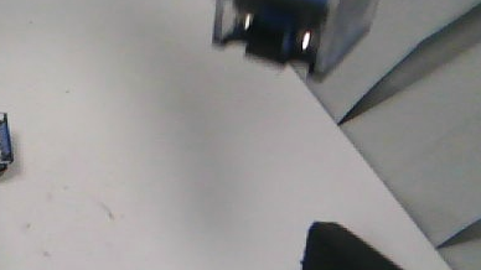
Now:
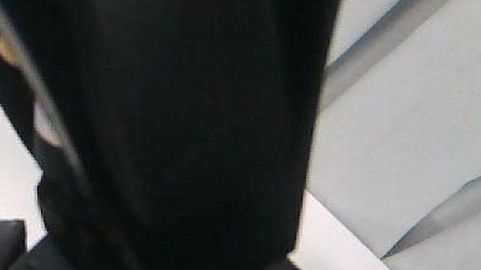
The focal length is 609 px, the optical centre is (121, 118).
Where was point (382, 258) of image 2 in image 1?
[438, 247]
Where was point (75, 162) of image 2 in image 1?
moved
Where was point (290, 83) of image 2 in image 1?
moved
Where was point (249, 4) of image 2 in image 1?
moved
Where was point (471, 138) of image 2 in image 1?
out of view
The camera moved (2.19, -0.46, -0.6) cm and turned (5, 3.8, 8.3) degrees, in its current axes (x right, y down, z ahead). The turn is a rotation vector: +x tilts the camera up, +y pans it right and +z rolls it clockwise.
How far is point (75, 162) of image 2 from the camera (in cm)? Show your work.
In image 1: it moved, so can't triangulate
Depth by eye ≈ 6.7 cm
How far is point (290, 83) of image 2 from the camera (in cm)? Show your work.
In image 1: it moved, so can't triangulate
Depth by eye ≈ 6.5 cm
